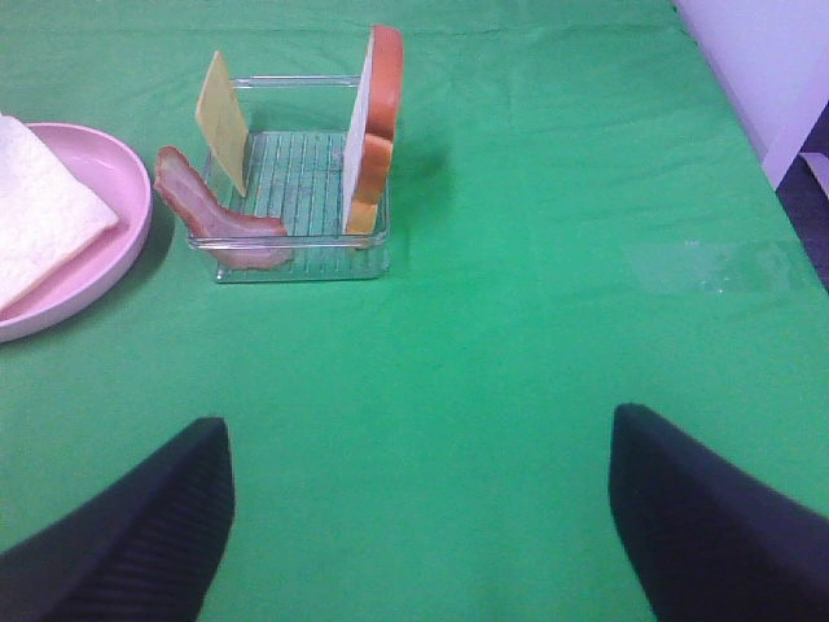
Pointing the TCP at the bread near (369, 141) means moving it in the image up.
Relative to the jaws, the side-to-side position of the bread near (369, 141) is 0.9 inches left.
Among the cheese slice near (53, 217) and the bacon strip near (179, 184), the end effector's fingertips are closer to the bacon strip.
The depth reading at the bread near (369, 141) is 16.2 inches.
